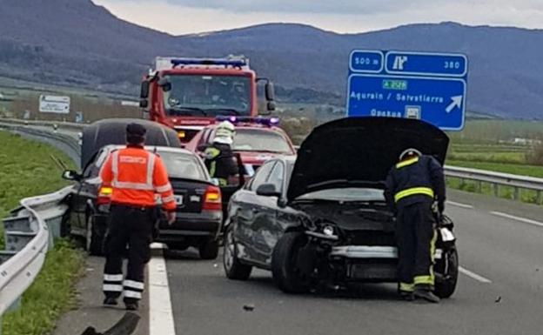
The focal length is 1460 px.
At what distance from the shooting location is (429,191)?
14.8m

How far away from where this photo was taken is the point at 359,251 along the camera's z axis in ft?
47.2

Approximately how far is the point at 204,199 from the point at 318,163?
125 inches

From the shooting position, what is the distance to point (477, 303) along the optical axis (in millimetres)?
14547

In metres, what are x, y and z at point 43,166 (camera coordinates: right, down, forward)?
(-6.87, -0.03, 44.25)

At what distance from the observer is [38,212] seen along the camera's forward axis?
17.4 meters

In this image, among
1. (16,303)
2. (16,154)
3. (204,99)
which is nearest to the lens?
(16,303)

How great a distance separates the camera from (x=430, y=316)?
13.4m

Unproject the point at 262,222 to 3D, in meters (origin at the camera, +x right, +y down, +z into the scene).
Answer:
(-0.10, 0.59, 15.80)

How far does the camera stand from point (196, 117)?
30031 millimetres

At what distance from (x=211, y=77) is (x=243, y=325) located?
719 inches

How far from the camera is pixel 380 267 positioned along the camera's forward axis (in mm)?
14562

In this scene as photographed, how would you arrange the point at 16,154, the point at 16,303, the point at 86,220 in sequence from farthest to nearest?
the point at 16,154 > the point at 86,220 > the point at 16,303

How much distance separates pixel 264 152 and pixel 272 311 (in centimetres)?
1162

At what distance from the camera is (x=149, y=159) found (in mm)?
13312

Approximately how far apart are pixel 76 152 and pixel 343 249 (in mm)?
25604

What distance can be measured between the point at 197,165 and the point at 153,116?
38.6 ft

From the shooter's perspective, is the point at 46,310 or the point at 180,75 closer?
the point at 46,310

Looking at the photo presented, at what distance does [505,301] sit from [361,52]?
1986 centimetres

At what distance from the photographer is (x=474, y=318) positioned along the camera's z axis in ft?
43.3

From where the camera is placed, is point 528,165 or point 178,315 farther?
point 528,165

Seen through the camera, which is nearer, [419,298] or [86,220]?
[419,298]

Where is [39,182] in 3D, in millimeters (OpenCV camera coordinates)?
(-5481, 350, 34625)
